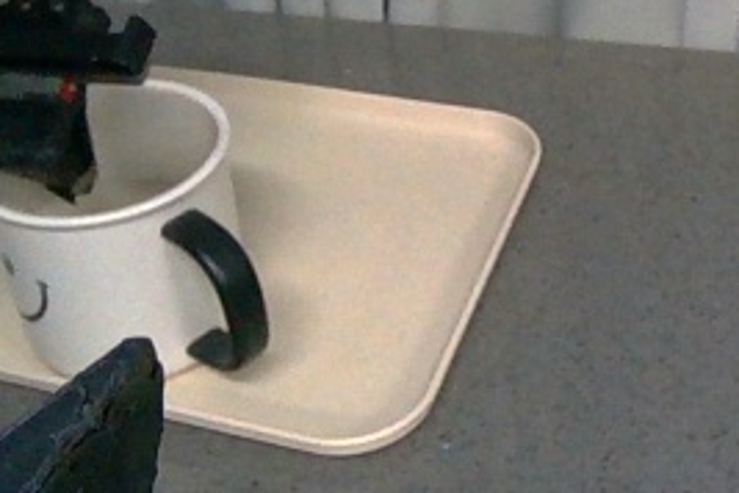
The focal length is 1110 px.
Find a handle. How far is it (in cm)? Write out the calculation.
Location: (225, 350)
Edges: (200, 211), (236, 368)
Size in pixels = √((236 - 200)² + (368 - 211)²) = 161 px
True size ≈ 6.1 cm
Distance = focal length × true size / size in pixels = 1110 × 6.1 / 161 = 42.1 cm
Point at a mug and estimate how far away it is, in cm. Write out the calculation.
Location: (145, 256)
Edges: (1, 258), (237, 212)
Size in pixels = √((237 - 1)² + (258 - 212)²) = 240 px
True size ≈ 8.5 cm
Distance = focal length × true size / size in pixels = 1110 × 8.5 / 240 = 39.3 cm
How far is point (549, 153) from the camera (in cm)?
57.3
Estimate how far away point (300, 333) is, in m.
0.454
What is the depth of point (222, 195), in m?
0.417
